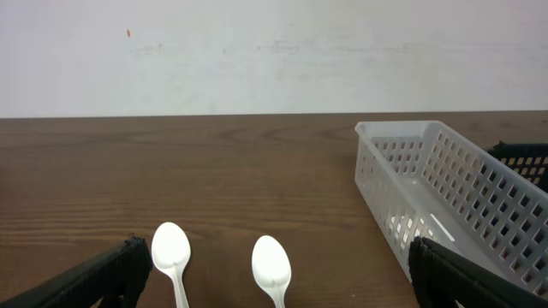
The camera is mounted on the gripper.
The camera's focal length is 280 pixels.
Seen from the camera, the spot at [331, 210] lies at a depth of 14 inches.
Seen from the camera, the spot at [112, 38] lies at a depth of 20 inches.
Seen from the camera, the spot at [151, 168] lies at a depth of 17 inches.
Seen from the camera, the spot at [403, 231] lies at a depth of 11 inches.
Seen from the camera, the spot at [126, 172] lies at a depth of 17 inches.
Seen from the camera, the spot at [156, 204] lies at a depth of 14 inches.
